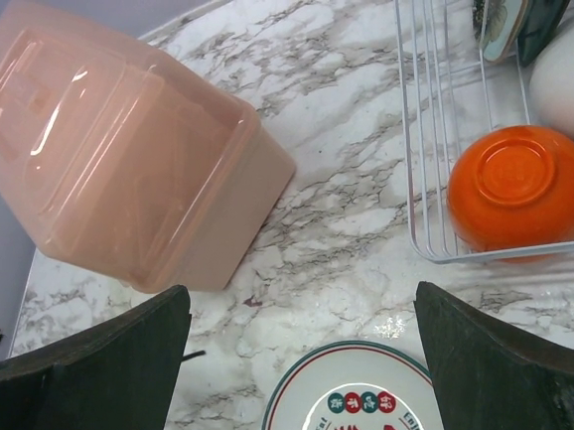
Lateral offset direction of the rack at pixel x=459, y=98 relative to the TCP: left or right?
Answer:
Right
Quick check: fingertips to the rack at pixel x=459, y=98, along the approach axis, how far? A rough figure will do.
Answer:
About 11 inches
